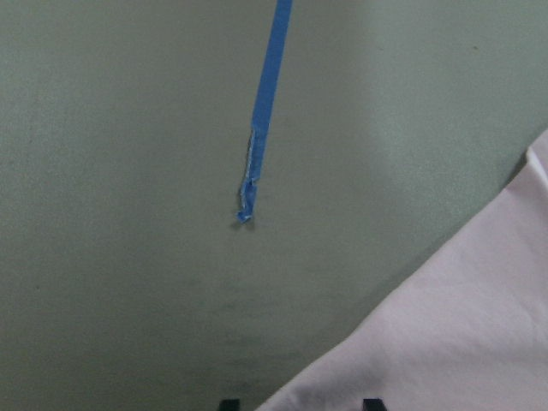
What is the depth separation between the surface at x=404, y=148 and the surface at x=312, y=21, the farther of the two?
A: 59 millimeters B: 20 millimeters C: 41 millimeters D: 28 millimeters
C: 41 millimeters
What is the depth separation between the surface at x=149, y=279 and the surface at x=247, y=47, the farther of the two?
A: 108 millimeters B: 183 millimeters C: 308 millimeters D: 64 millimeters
D: 64 millimeters
